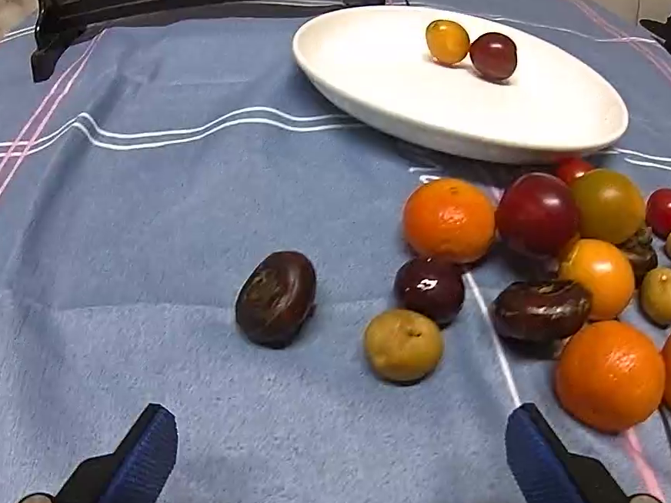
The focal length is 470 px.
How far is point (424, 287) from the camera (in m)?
0.18
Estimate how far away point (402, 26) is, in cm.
38.6
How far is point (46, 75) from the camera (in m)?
0.35
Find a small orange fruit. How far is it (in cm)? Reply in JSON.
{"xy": [609, 369], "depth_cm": 14.0}
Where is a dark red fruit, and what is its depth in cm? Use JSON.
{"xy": [536, 216], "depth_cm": 18.4}
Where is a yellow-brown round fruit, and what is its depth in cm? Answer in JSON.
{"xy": [404, 344], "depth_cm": 16.2}
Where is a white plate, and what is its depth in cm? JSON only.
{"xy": [365, 56], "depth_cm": 35.5}
